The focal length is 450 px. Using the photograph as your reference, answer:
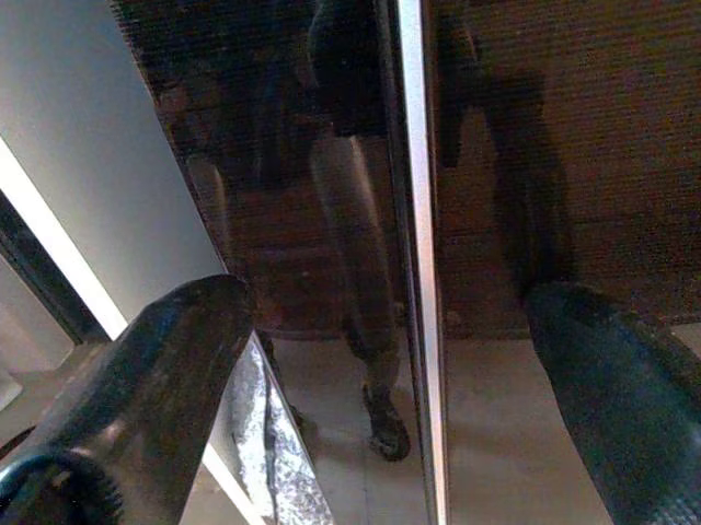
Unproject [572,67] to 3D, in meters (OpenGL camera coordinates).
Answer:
(0.037, 0.031, -0.071)

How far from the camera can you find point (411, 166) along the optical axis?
0.082m

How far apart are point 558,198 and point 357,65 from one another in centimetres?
4.7

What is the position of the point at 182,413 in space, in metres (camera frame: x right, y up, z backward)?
(-0.024, -0.023, -0.065)

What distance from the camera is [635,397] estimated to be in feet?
0.212

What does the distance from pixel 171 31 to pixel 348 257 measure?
56 mm

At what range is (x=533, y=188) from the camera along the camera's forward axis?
0.085 meters

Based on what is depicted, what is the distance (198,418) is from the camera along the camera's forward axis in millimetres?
70

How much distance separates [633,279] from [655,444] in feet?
0.153

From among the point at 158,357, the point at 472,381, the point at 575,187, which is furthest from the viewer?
the point at 472,381

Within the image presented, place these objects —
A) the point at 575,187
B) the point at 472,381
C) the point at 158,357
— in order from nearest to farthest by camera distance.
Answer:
1. the point at 158,357
2. the point at 575,187
3. the point at 472,381

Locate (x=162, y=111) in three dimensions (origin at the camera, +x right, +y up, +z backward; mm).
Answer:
(-35, 28, -82)

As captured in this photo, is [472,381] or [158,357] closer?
[158,357]

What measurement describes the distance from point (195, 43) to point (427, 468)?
150mm

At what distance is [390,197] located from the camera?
8.9cm

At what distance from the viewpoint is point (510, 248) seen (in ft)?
0.311

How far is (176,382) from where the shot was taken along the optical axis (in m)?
0.064

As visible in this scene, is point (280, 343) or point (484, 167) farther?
point (280, 343)

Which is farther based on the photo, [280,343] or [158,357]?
[280,343]

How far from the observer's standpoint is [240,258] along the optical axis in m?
0.106

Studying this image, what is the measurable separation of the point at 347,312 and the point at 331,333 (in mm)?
11

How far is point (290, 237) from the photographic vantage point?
0.101m
